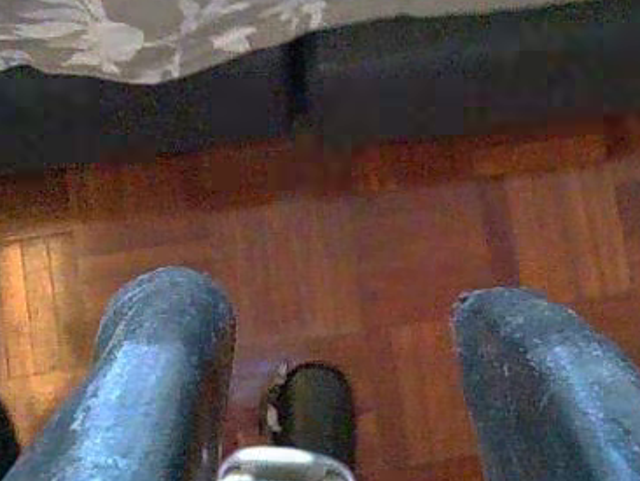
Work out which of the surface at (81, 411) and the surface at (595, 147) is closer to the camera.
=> surface at (81, 411)
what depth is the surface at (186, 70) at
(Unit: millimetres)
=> 423
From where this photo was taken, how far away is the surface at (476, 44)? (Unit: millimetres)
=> 434
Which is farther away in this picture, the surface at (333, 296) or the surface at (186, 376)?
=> surface at (333, 296)
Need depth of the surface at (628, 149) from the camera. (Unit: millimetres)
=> 697
